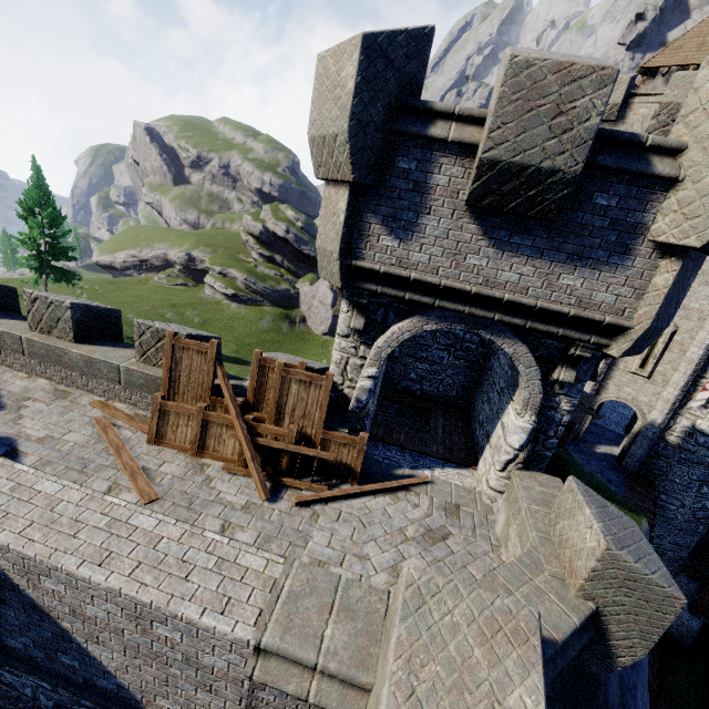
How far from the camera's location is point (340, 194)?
5.99m

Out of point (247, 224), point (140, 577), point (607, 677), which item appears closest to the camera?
point (140, 577)

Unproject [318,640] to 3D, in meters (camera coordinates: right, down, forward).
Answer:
(-0.38, 3.02, 3.74)

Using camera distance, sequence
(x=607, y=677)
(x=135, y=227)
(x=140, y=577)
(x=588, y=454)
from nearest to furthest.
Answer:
1. (x=140, y=577)
2. (x=607, y=677)
3. (x=588, y=454)
4. (x=135, y=227)

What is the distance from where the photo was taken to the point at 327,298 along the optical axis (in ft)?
188

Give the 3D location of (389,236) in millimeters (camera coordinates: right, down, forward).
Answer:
(595, -2011, 6043)

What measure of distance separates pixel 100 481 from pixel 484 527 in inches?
285

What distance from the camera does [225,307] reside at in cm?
5447

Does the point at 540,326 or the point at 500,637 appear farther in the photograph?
the point at 540,326

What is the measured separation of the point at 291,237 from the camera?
58.5 m

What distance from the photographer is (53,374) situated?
862 cm

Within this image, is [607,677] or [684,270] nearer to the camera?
[684,270]

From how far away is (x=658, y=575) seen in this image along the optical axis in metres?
4.57

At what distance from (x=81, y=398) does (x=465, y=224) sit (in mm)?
9190

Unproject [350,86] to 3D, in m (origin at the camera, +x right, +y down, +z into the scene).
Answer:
(-0.05, -3.77, 4.99)

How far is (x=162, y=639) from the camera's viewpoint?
4.04 meters

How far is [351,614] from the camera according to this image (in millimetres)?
4047

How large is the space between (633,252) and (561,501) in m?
4.02

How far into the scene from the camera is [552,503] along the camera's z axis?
6453mm

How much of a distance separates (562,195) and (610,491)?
7.69m

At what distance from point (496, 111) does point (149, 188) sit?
313 ft

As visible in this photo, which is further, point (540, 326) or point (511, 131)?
point (540, 326)

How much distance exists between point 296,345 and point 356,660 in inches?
1986
